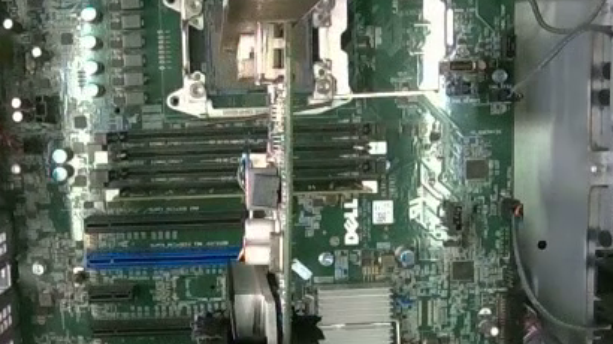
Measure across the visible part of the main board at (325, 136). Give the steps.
Actual span ≈ 28.1 cm
Edge pixels: (9, 136), (512, 136)
Span in the image = 512 - 9 = 503 px
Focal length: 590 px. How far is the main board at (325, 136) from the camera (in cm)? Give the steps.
Depth = focal length × actual span / span in the image = 590 × 28.1 / 503 = 33.0 cm
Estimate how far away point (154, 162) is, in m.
0.330
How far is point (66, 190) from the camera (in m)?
0.333
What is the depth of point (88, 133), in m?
0.330
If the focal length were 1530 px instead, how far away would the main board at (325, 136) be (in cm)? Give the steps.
Depth = focal length × actual span / span in the image = 1530 × 28.1 / 503 = 85.5 cm
